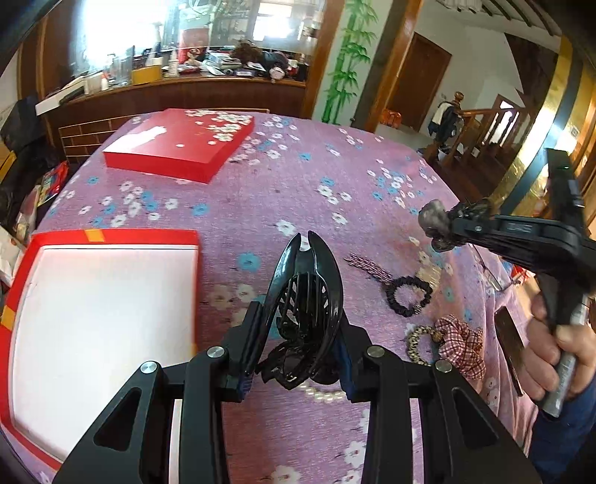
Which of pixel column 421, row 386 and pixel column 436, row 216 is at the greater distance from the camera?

pixel column 436, row 216

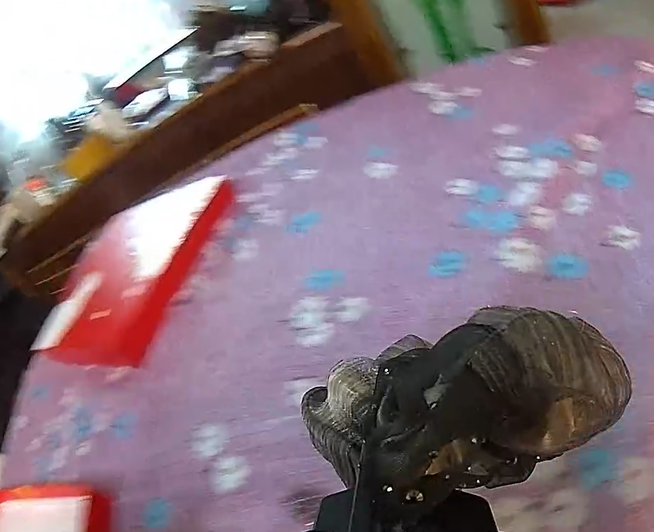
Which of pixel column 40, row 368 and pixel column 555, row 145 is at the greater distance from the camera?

pixel column 40, row 368

